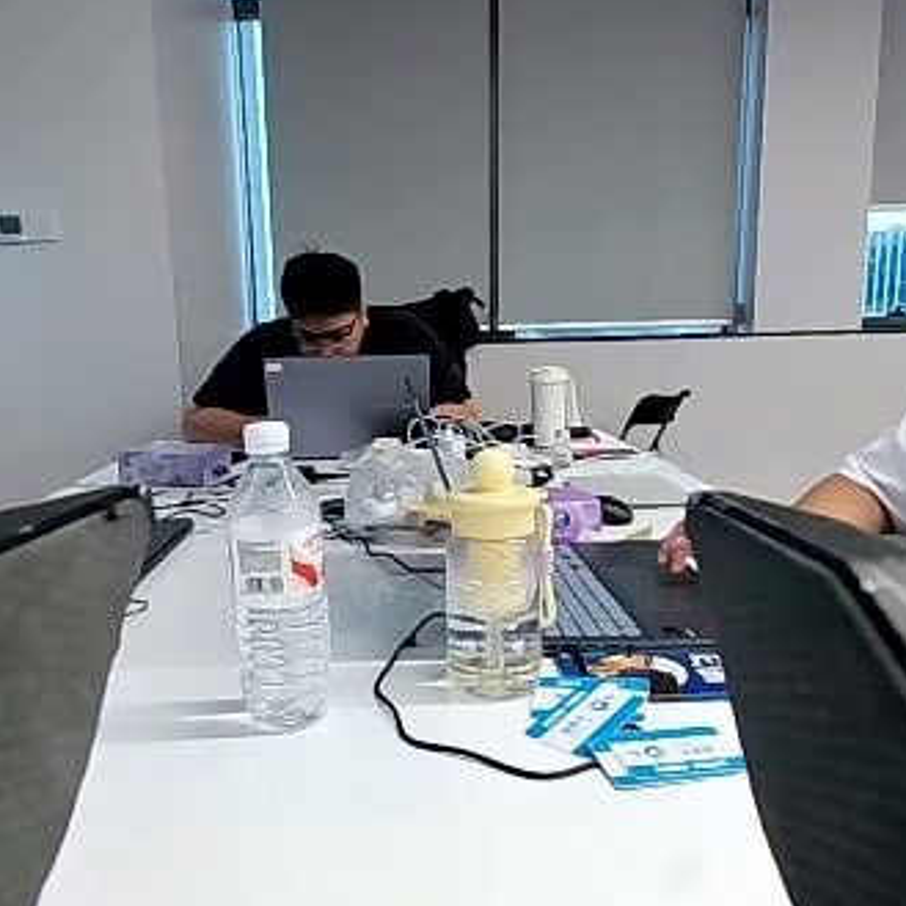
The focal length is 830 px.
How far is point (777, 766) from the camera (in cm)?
7.7
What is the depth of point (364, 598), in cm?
90.1
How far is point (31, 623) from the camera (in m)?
0.07
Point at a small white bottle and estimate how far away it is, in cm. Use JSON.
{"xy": [276, 574], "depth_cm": 59.3}
